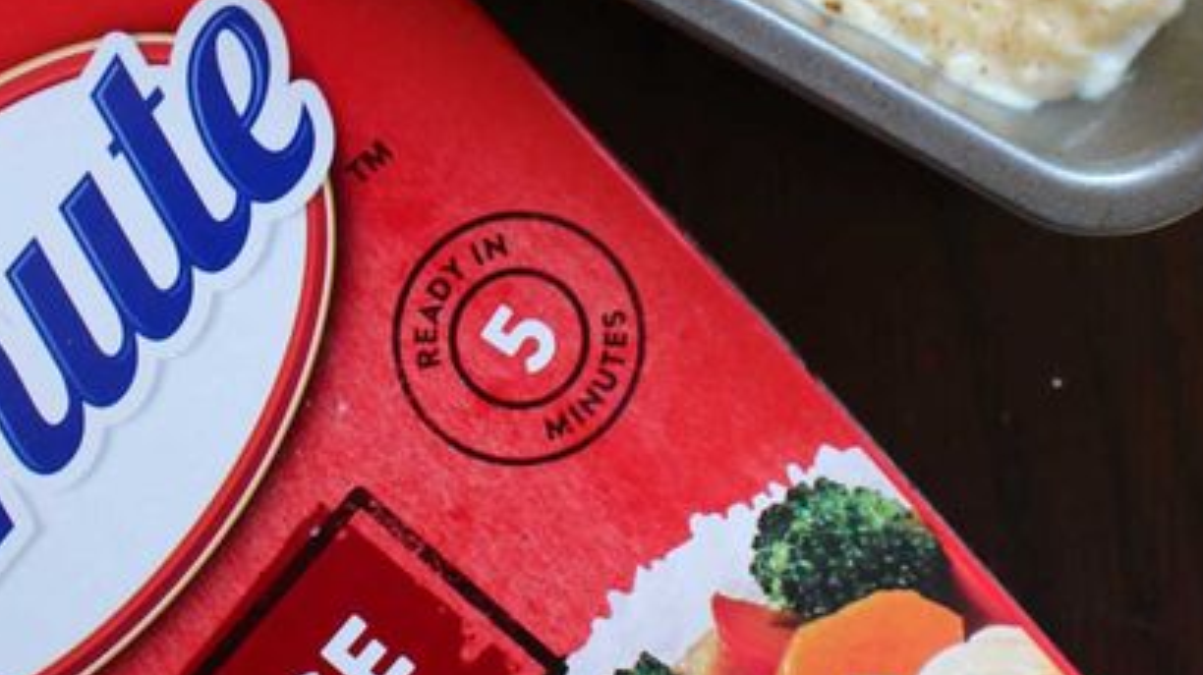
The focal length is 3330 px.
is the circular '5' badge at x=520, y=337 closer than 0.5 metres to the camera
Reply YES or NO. YES
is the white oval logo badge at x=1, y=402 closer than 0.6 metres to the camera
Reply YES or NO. YES
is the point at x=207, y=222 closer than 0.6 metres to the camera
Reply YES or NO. YES
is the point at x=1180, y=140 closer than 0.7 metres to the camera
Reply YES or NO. YES
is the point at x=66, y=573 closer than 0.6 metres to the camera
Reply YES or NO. YES
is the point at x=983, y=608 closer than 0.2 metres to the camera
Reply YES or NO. NO
